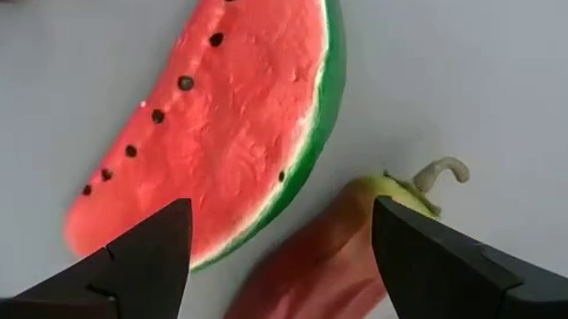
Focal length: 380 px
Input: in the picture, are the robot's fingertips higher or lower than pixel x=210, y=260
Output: higher
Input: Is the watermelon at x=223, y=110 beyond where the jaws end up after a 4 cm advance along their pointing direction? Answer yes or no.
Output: no
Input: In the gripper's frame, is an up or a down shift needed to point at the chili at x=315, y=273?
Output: down
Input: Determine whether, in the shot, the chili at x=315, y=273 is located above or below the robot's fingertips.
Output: below
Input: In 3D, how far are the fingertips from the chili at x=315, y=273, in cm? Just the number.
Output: 3.5
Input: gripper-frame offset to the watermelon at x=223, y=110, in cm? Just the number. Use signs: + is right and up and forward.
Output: [-2.0, 2.6, 1.9]
